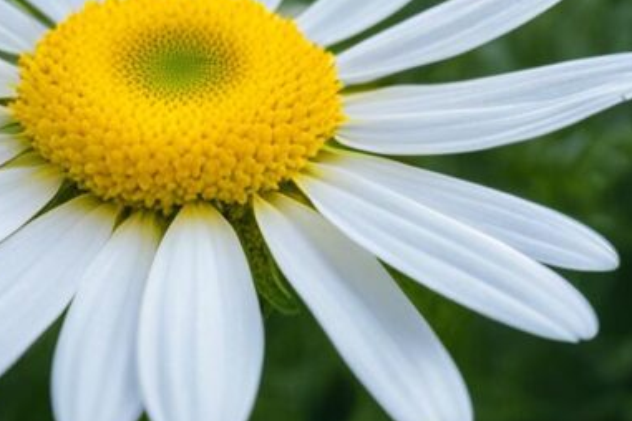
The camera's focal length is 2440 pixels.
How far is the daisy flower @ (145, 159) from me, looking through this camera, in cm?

Maybe 11.1 cm.

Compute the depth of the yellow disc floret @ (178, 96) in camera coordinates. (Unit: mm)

Approximately 115 mm.

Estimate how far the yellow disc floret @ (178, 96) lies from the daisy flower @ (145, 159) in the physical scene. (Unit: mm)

It comes to 5 mm.

